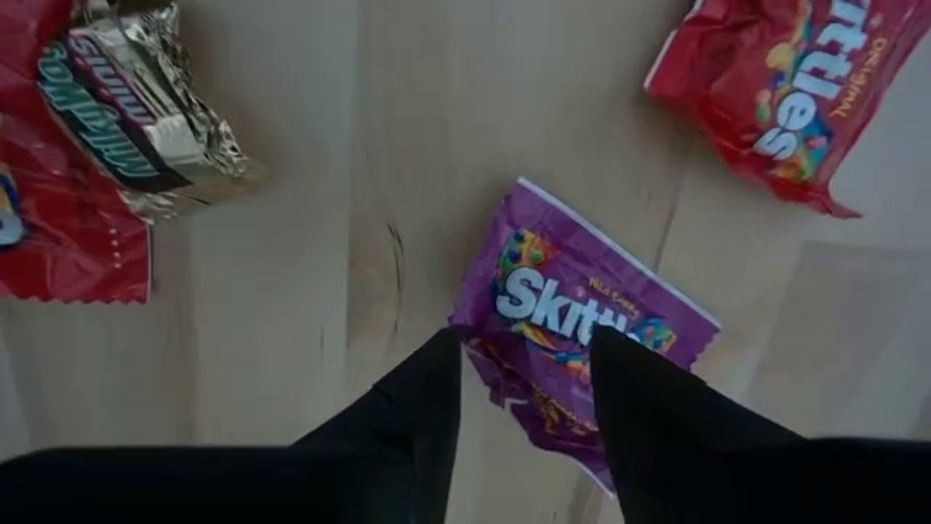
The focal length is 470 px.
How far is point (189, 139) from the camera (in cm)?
10.4
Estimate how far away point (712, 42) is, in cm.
11.3
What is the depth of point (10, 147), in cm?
10.0
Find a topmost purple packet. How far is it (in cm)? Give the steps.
Pixel: (554, 283)
Edges: (512, 413), (622, 248)
Size in pixels = √((622 - 512)² + (413 - 248)²) = 198 px
Physical size ≈ 5.7 cm
Depth = focal length · physical size / size in pixels = 470 · 5.7 / 198 = 13.5 cm
